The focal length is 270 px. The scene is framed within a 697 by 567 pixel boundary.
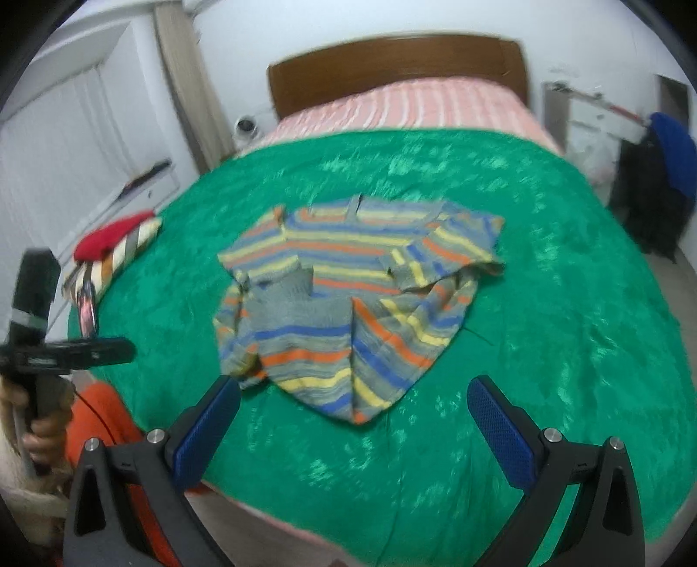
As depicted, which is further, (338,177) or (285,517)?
(338,177)

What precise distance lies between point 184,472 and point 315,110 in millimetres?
1985

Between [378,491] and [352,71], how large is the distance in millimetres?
2015

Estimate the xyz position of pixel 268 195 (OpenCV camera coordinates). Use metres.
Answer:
(-0.212, -0.255, 0.617)

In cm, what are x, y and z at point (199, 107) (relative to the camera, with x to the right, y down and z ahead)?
(-134.6, -166.3, 161.5)

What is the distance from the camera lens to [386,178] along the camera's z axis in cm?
56.1

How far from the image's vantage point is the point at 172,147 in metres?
1.678

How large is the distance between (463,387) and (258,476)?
20.6 centimetres

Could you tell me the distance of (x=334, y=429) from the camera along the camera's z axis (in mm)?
214

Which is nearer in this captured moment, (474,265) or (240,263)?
(474,265)

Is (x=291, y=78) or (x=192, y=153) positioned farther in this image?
(x=192, y=153)

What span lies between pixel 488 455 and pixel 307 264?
0.322 m

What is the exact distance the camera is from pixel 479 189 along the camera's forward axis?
46.1cm

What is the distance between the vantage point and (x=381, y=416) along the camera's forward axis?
0.214 metres

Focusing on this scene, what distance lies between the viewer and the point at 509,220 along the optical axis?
1.238 feet

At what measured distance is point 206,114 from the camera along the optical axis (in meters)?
1.705

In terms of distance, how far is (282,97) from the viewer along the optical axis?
1.570 metres

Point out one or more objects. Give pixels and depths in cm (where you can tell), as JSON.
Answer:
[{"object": "pink striped sheet", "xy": [414, 105], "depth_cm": 112.1}, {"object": "brown headboard", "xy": [392, 65]}]
